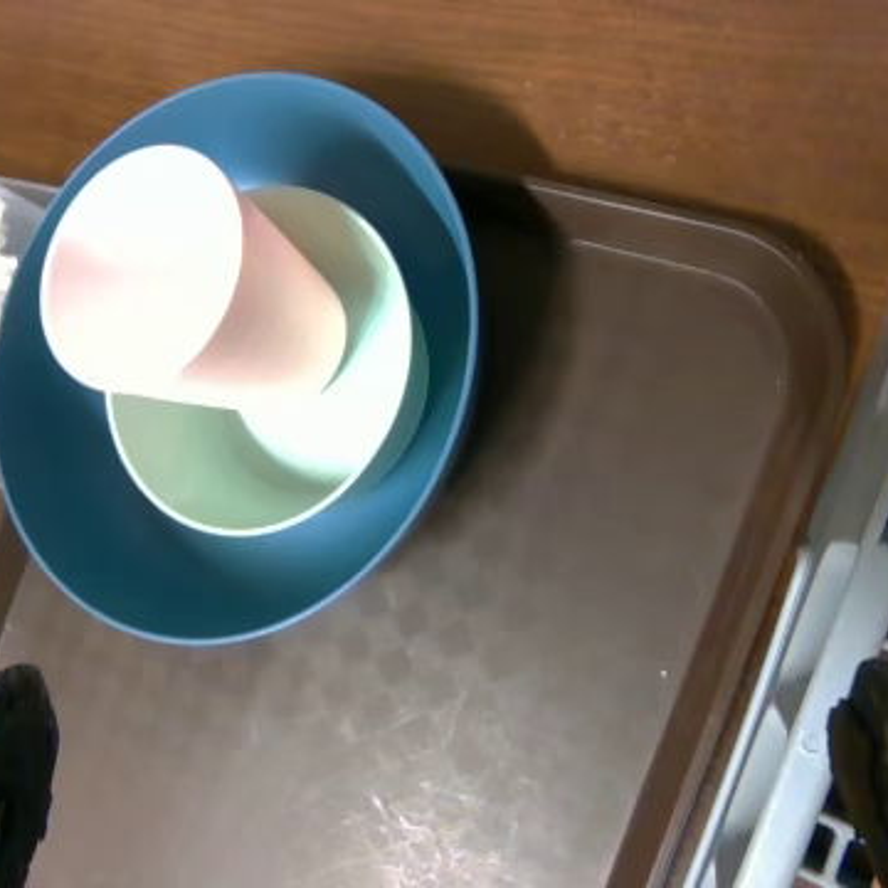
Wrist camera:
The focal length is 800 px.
How far laterally do the gripper fingers have to travel to be aligned with the pink cup? Reply in plain English.
Maybe 0.070 m left.
how far ahead of the gripper tips is the brown tray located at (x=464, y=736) along its axis
Reply in plain English.
About 0.135 m along the axis.
How far off is the pink cup from whoever took this picture? Reply in plain English.
The camera is 0.228 m from the pink cup.
Give the horizontal offset in the image from the fingertips to the dark blue plate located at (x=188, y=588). Reply in plain English.
About 0.091 m left.
Where does the brown tray sit laterally compared with the fingertips? Reply in plain English.
0.010 m right, roughly.
Should the hand be moved left or right to match up with the pale green bowl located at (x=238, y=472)? Reply in plain English.
Confirmed: left.
